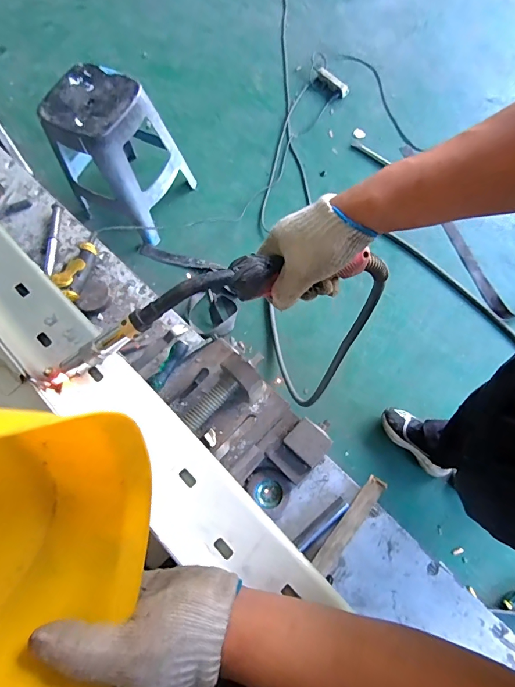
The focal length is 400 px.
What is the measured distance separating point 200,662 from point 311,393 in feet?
3.862

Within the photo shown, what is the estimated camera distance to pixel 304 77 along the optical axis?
192.2cm

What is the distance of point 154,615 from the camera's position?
0.873ft

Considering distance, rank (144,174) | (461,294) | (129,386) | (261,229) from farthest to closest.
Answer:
1. (144,174)
2. (261,229)
3. (461,294)
4. (129,386)

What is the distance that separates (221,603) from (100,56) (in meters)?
2.693

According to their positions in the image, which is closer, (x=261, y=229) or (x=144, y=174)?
(x=261, y=229)

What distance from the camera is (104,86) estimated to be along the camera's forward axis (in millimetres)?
1373

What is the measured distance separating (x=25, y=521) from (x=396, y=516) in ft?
4.032

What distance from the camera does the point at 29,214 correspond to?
3.704ft

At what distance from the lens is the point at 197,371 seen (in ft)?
2.198

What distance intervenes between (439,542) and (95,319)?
3.945 feet

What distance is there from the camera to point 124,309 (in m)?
1.001

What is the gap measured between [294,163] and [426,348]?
3.195 ft

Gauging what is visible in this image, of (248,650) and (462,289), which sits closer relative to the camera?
(248,650)

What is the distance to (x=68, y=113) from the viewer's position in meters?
1.314

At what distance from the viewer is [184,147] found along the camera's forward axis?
70.56 inches

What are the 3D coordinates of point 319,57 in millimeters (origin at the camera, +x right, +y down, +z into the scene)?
(298, -1341, 1928)

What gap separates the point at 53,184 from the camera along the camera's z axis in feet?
6.307

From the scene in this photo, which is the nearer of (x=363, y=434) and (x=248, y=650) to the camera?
(x=248, y=650)

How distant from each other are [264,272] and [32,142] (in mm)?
2032

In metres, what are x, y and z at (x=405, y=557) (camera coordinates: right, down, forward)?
(0.291, 0.420, 0.757)

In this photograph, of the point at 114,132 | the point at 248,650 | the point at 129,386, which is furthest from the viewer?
the point at 114,132

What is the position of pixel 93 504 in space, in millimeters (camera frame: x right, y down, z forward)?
(-116, 116, 292)
